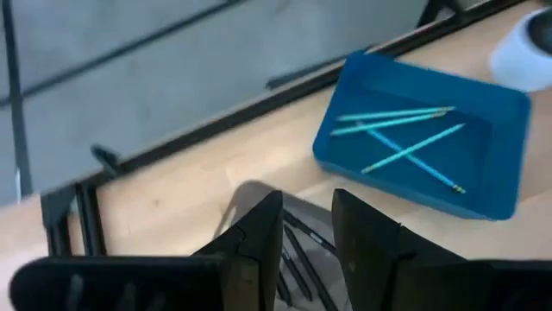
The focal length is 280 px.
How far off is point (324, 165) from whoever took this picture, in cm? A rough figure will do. 40
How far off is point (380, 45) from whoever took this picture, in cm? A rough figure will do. 48
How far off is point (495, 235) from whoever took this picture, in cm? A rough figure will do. 38
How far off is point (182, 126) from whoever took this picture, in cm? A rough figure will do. 149
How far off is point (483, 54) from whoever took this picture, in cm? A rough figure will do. 47
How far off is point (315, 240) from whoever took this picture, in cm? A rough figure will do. 40
